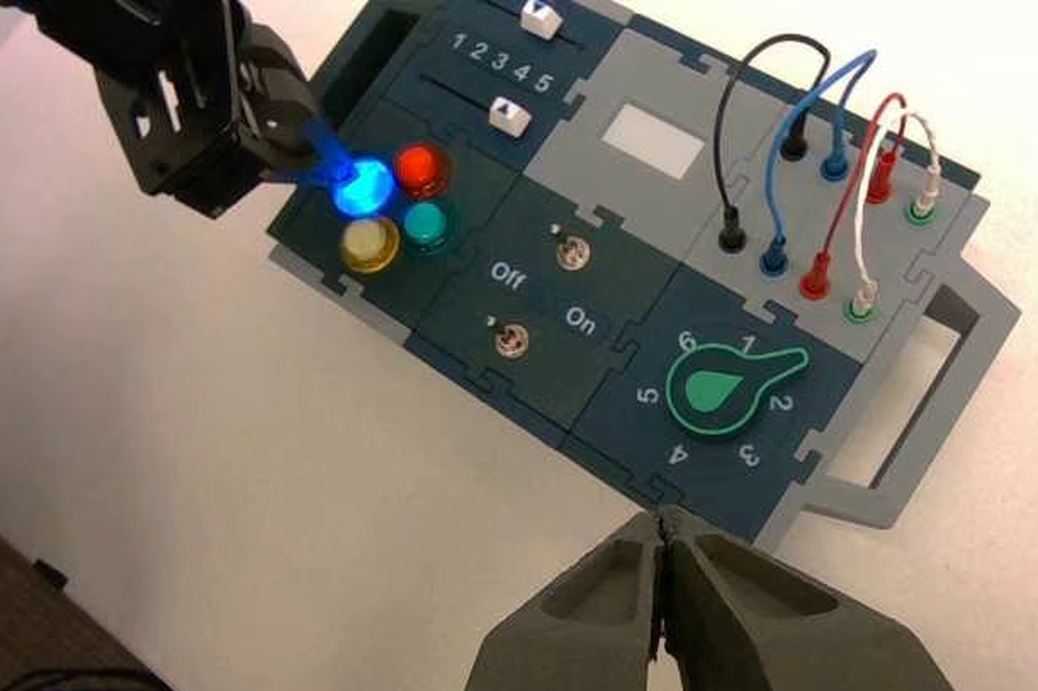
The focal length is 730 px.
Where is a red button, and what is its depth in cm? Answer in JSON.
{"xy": [420, 162], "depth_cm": 38.2}
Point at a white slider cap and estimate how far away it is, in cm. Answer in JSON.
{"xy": [510, 119], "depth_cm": 37.4}
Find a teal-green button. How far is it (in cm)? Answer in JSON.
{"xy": [425, 221], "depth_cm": 37.5}
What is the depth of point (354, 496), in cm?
45.6
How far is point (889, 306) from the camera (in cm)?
33.8
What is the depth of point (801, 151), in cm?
35.6
